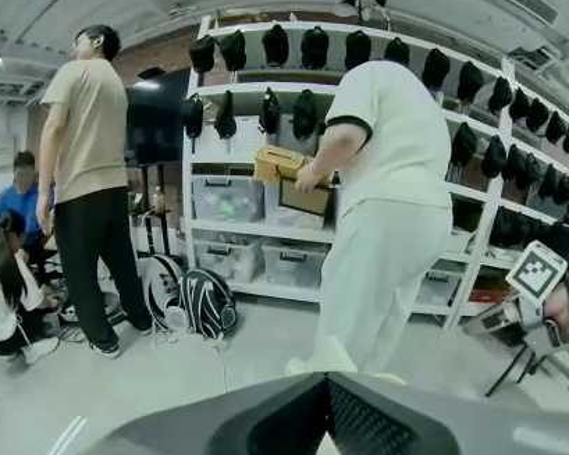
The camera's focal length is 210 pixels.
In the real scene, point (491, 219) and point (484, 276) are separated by 29.8 inches, point to point.
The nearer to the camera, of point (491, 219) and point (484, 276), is point (491, 219).
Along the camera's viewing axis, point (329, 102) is 45.9 inches out.
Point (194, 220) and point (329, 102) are 43.8 inches apart.
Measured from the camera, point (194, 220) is 55.2 inches away.
